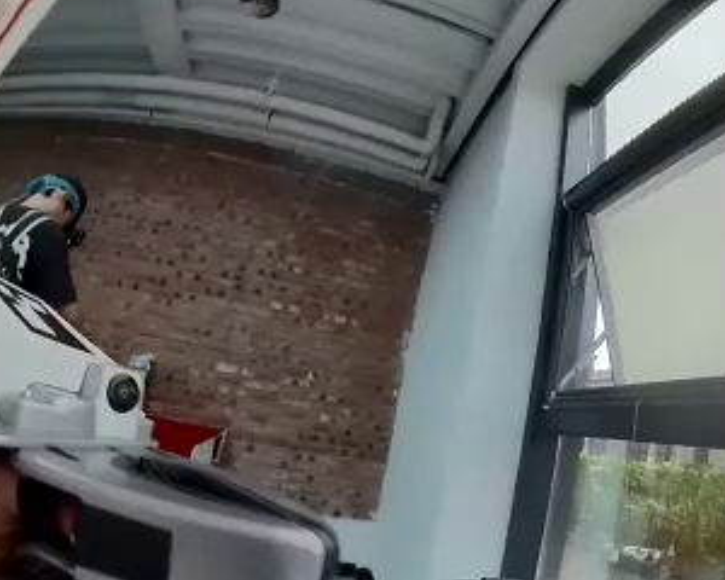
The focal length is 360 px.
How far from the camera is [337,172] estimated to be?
8.394 ft

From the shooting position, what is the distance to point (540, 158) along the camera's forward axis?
1387 mm

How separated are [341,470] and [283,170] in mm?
1893

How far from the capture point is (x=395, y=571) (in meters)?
1.26

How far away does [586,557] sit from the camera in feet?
2.33

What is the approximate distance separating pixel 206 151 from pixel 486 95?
174.2 cm

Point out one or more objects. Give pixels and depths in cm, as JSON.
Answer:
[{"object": "brick wall", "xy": [283, 332], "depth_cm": 220.3}]

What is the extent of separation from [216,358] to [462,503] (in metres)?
1.64

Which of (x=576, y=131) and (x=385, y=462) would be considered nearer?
(x=576, y=131)

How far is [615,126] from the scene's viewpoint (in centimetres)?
120.6

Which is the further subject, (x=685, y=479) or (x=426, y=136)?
(x=426, y=136)

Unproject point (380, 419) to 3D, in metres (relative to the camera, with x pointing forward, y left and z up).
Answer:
(2.092, -0.083, -0.750)

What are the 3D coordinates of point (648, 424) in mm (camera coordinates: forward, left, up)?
(595, -618, -269)

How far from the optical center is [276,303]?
224.8cm

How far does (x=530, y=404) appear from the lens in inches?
42.29

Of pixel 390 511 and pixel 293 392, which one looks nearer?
pixel 390 511

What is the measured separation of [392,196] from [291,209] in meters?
0.65

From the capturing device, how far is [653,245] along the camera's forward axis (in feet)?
2.85
